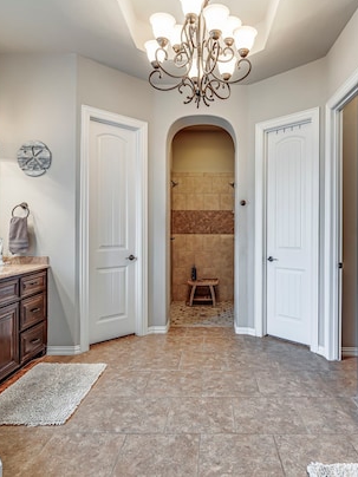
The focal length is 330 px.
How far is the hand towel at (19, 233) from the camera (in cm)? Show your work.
Endpoints: (19, 216), (18, 255)
True size ≈ 37.2 cm
Apparent size = √((19 − 18)² + (255 − 216)²) = 39 px
Depth = focal length × true size / apparent size = 330 × 37.2 / 39 = 314.8 cm
